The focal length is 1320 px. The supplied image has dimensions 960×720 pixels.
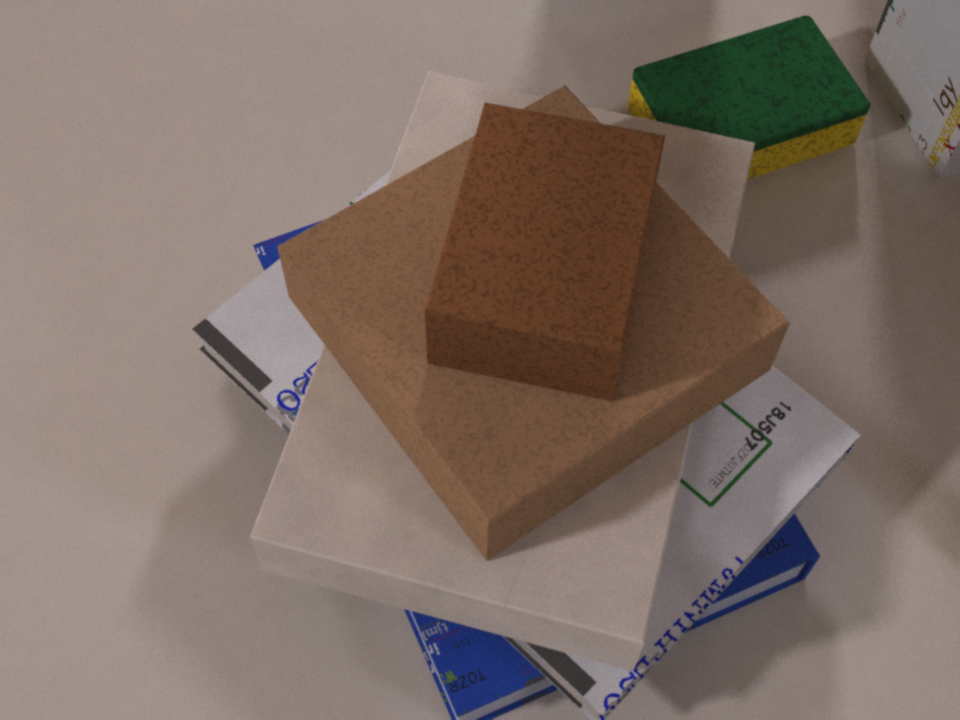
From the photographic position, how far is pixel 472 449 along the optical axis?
38.9 centimetres

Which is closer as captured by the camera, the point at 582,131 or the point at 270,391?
the point at 582,131

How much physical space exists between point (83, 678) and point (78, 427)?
0.10 metres

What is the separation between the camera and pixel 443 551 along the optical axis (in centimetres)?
40.9

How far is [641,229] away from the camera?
0.39 m

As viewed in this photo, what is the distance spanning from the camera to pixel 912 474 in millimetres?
501

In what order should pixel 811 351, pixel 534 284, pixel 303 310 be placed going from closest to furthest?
pixel 534 284, pixel 303 310, pixel 811 351

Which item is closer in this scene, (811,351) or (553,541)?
(553,541)

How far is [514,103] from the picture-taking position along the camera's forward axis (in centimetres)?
49.3

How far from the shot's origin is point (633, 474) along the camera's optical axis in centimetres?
42.1

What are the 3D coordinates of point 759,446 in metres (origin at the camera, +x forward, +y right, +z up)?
(0.461, 0.097, -0.030)

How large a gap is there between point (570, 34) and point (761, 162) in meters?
0.11

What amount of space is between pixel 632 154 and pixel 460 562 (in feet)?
0.44

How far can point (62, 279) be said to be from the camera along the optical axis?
0.54 m

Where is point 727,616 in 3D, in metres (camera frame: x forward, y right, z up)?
(0.474, 0.089, -0.092)

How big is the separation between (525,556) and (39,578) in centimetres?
18.8

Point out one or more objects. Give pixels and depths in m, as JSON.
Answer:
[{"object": "sponge", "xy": [758, 93], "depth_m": 0.554}]

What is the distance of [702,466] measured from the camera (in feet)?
1.50
